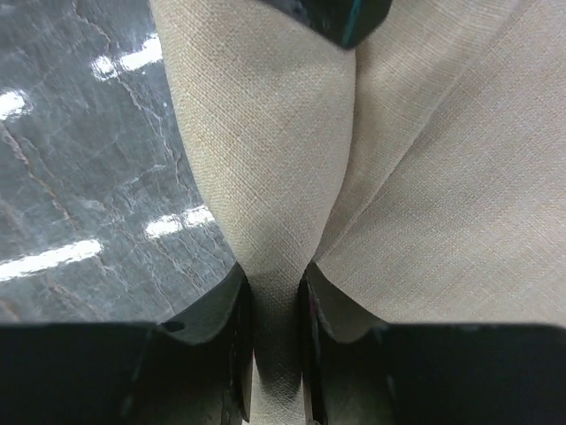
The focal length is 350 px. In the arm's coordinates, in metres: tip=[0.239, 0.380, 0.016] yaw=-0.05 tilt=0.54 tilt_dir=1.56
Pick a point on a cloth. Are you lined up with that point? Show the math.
Cloth: at (400, 161)
Spot straight below the gripper: (276, 261)
Gap right in the image ≈ 0.049 m
Gap up in the image ≈ 0.043 m
Image right, in the arm's axes = (cos(yaw), sin(yaw)) = (cos(-0.05), sin(-0.05)) = (0.999, -0.050)
Image up, in the arm's axes = (-sin(yaw), cos(yaw)) = (0.050, 0.999)
Move = gap right * image right + gap up * image up = 0.049 * (0.999, -0.050) + 0.043 * (0.050, 0.999) = (0.051, 0.041) m
Target = tip + move = (0.239, 0.380) + (0.051, 0.041) = (0.290, 0.421) m
Length of the move = sqrt(0.051^2 + 0.041^2) = 0.065 m
Lined up (within 0.02 m)? 0.065 >= 0.02, so no
